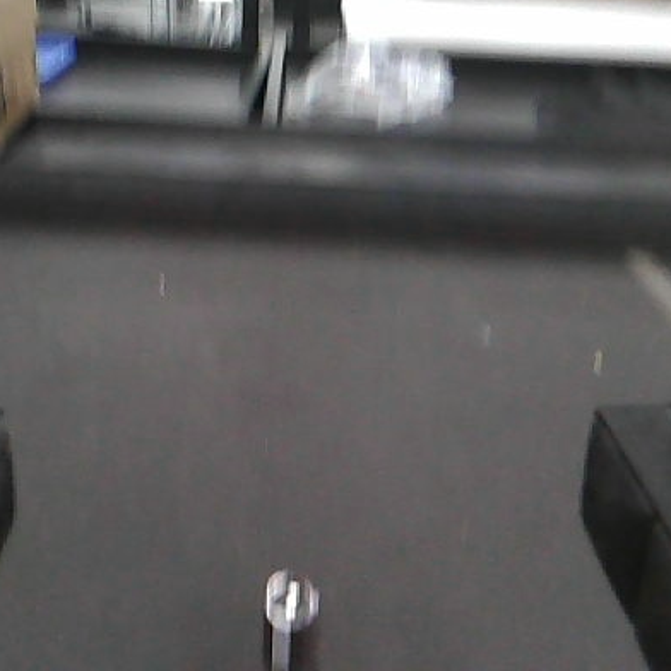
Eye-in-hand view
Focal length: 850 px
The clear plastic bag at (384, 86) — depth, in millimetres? 1556
